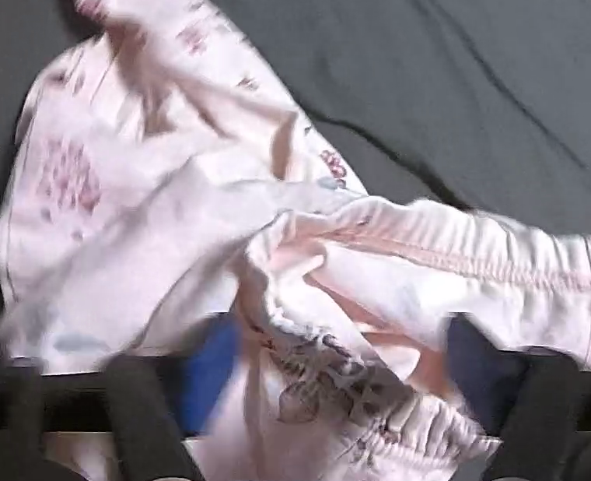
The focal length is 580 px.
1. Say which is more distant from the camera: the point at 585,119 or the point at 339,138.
The point at 585,119
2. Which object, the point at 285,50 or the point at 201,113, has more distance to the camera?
The point at 285,50
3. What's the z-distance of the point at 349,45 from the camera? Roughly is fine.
13 inches
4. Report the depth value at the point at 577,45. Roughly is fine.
18 inches
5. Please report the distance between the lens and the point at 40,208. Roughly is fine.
8 inches
